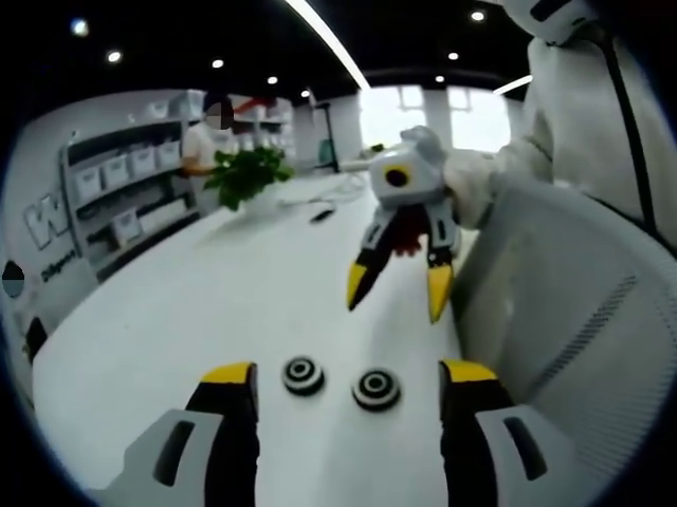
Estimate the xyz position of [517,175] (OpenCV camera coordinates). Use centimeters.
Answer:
(21.6, -10.3, 20.4)

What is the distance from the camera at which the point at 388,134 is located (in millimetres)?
4379

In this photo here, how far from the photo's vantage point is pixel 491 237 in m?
0.255

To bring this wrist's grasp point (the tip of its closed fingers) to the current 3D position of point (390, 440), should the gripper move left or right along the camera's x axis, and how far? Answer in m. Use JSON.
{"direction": "right", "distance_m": 0.036}

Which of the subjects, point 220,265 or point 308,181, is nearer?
point 220,265

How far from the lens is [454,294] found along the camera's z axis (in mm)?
314

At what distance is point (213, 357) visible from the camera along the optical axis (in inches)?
9.44

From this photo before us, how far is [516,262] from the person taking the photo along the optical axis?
0.197m

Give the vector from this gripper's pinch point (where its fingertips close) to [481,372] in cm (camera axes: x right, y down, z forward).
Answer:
(6.0, -0.6, -3.5)

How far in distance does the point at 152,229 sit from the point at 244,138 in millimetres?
2126

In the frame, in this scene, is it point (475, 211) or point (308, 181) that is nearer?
point (475, 211)

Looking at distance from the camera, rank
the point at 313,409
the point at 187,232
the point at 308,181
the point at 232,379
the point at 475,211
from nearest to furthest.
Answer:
1. the point at 232,379
2. the point at 313,409
3. the point at 475,211
4. the point at 187,232
5. the point at 308,181

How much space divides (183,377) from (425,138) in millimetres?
401

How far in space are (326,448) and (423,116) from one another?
535.5 centimetres

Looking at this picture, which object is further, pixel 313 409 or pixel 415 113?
pixel 415 113

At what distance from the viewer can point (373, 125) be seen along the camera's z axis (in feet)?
14.351

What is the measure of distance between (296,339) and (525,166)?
36.6cm

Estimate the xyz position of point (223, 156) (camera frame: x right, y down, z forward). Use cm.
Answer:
(-45.3, -38.4, 69.6)

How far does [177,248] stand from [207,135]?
1061mm

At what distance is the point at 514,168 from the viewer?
0.212 meters

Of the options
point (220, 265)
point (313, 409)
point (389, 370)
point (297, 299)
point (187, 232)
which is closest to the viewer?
point (313, 409)

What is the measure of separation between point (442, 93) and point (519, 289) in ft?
17.668

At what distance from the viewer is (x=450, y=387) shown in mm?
76

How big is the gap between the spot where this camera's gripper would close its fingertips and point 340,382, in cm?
11.2

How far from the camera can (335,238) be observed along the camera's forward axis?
548mm

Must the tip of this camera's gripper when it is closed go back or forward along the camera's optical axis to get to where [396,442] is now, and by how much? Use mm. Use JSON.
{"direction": "forward", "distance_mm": 23}

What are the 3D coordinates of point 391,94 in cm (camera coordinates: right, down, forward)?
(106.2, -367.3, 396.7)
